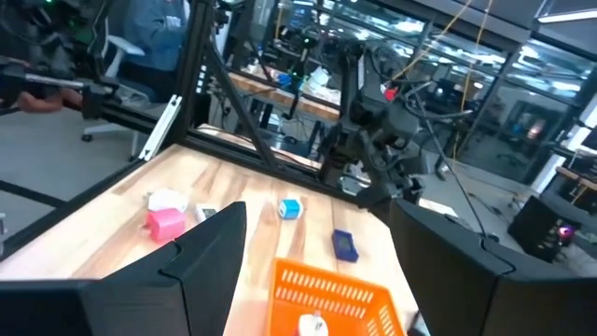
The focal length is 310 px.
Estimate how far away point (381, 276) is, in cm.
49.4
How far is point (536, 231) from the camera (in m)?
2.820
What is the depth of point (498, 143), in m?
4.569
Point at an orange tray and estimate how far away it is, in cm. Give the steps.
Location: (310, 289)
Opposite edges: (270, 297), (390, 297)
Size in the image = 390 - 270 = 120 px
Physical size: about 14.7 cm
Distance from the camera = focal length * physical size / size in the image = 310 * 14.7 / 120 = 38.0 cm
